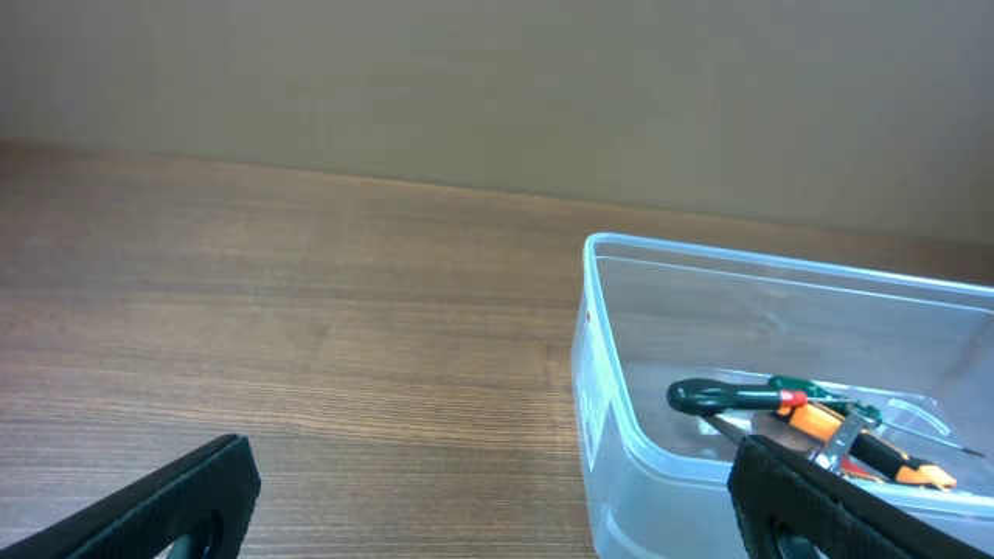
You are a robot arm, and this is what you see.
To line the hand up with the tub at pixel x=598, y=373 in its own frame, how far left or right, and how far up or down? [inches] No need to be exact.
You'd move 2 inches to the right and 3 inches down.
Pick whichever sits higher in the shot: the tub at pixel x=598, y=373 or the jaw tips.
The tub at pixel x=598, y=373 is higher in the shot.
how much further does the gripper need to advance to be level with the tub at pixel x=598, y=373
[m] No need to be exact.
Approx. 0.13 meters.
